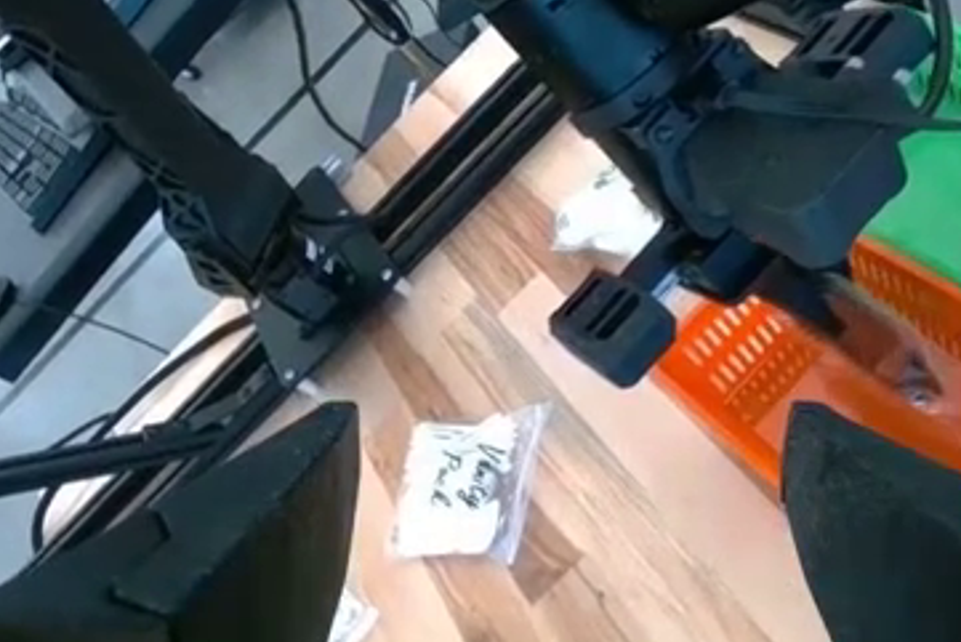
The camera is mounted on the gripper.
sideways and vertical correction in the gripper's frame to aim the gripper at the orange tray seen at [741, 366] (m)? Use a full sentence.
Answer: The gripper should go 0.119 metres to the right and 0.137 metres down.
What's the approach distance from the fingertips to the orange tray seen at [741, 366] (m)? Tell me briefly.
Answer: I'd say 0.308 metres.
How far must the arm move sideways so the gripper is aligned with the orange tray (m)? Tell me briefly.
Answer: For the orange tray: 0.119 metres to the right.
